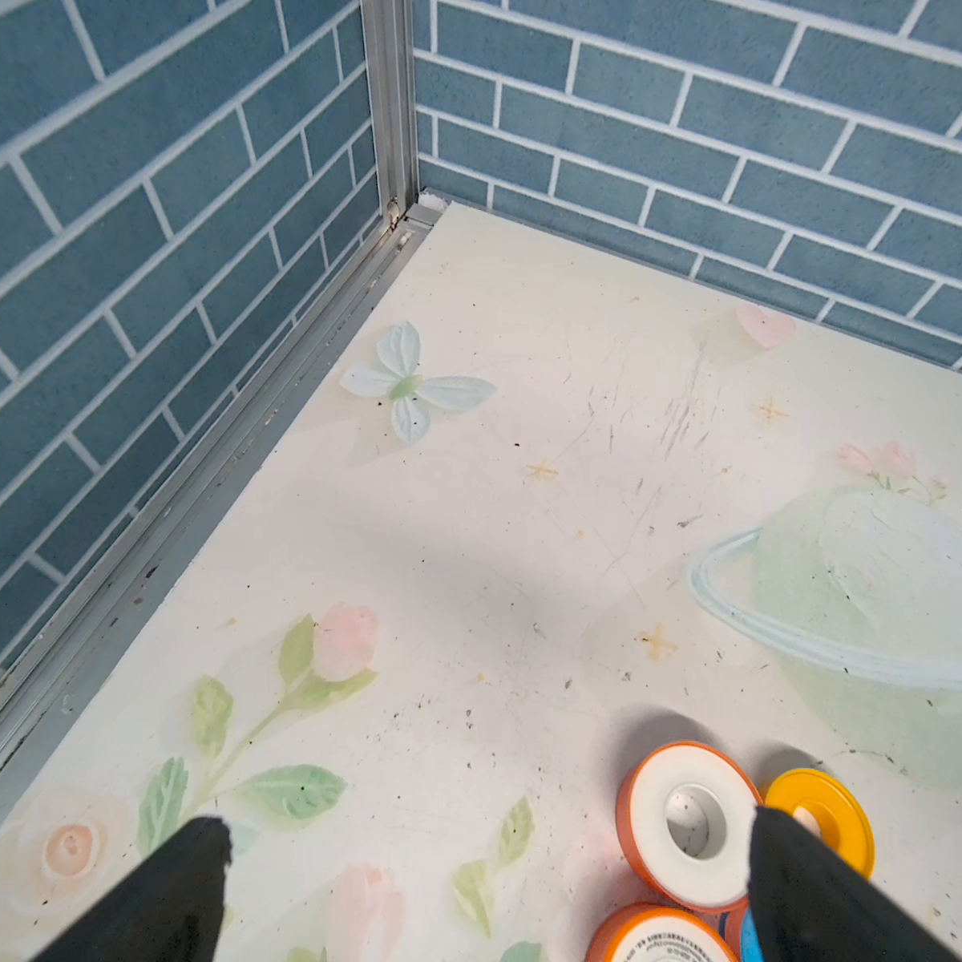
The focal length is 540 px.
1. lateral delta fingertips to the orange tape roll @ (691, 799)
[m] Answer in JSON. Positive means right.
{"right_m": 0.115}
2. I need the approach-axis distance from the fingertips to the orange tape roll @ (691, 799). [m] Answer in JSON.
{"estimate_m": 0.138}
